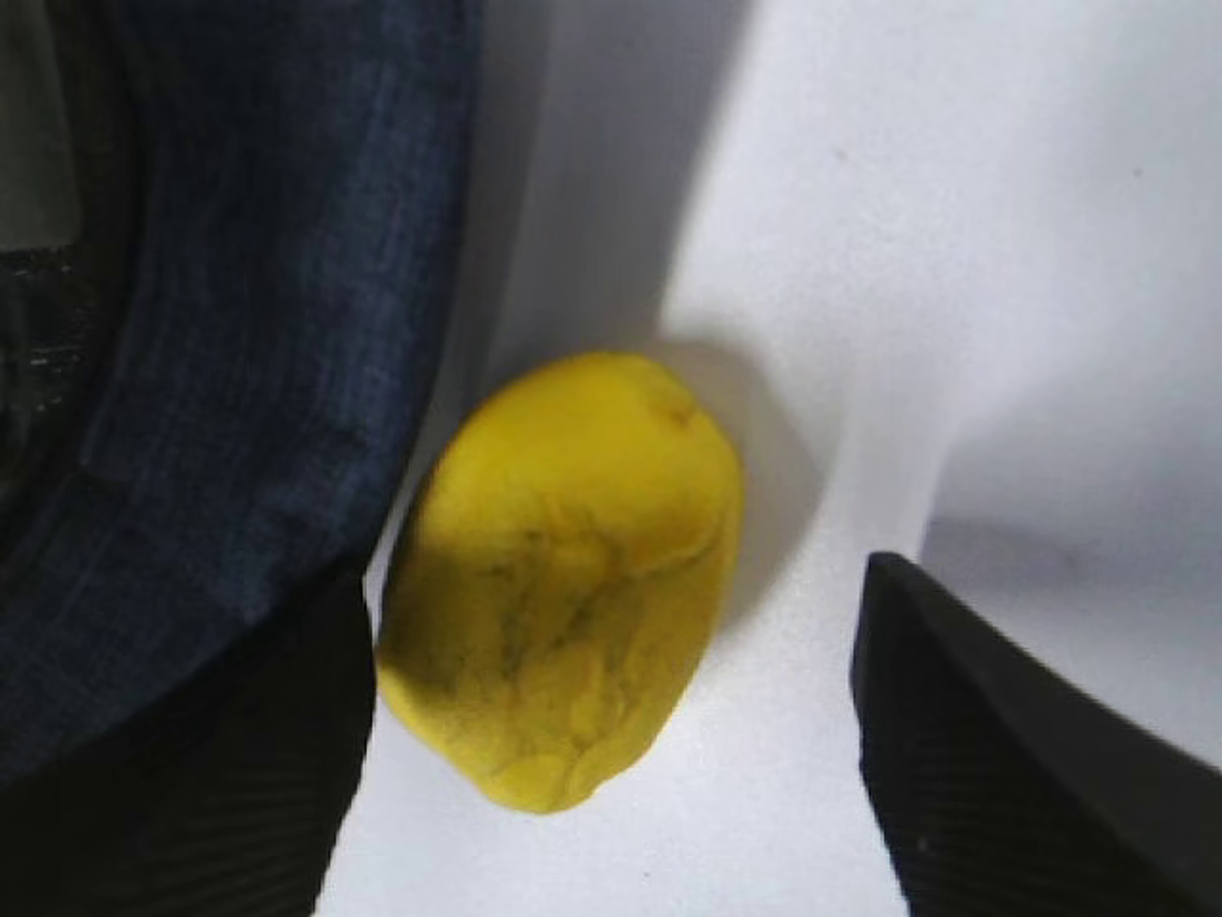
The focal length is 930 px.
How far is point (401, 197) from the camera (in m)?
0.131
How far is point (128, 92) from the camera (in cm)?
13.6
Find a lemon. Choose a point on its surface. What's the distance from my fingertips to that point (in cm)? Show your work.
Where the fingertips would meet: at (605, 620), depth ≈ 12.1 cm
Lemon: at (562, 568), depth ≈ 12.0 cm
Forward = object depth − fingertip depth = 12.0 − 12.1 = -0.1 cm
Right of the fingertips ≈ -0.6 cm
Down from the fingertips ≈ -0.7 cm
Distance = √(forward² + right² + down²) = √((-0.1)² + (-0.6)² + (-0.7)²) = 0.9 cm
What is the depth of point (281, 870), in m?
0.093
